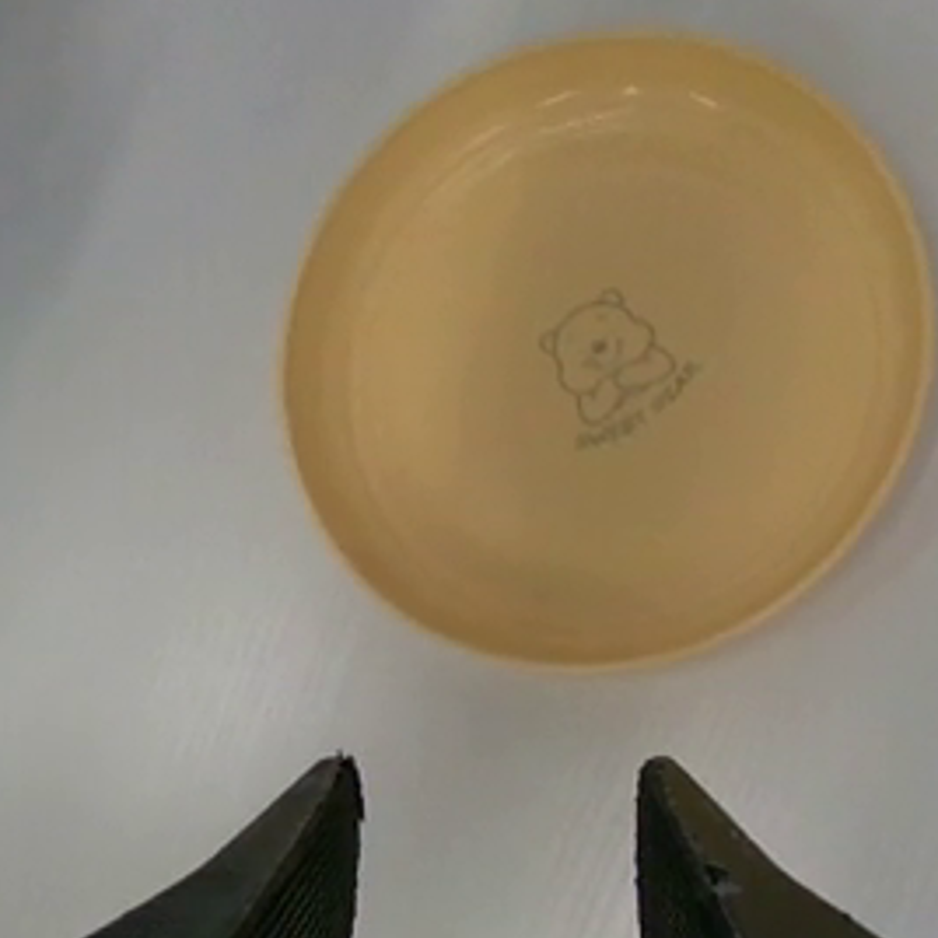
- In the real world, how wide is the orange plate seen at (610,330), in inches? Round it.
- 8 inches
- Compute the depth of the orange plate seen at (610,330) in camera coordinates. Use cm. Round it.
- 43 centimetres
